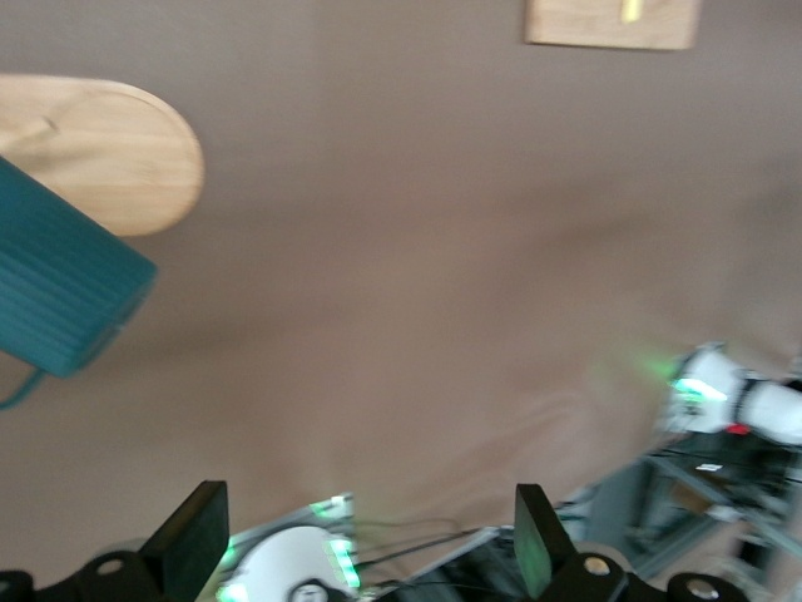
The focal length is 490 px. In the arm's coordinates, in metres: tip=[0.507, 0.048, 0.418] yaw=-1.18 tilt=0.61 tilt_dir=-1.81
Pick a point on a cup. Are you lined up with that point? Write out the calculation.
Cup: pixel (63, 296)
Where the gripper would land if it went straight down: (192, 221)
Gap right in the image ≈ -0.090 m
Gap up in the image ≈ 0.035 m (as if seen from straight overhead; perspective puts the point's pixel below the landing spot)
Image right, in the arm's axes = (cos(yaw), sin(yaw)) = (cos(-1.18), sin(-1.18)) = (0.381, -0.925)
Image up, in the arm's axes = (-sin(yaw), cos(yaw)) = (0.925, 0.381)
Move = gap right · image right + gap up · image up = -0.090 · (0.381, -0.925) + 0.035 · (0.925, 0.381) = (-0.002, 0.097) m
Goal = tip + move = (0.507, 0.048) + (-0.002, 0.097) = (0.505, 0.145) m
Length of the move = √((-0.002)² + 0.097²) = 0.097 m
Lined up (within 0.02 m)? 0.097 ≥ 0.02, so no
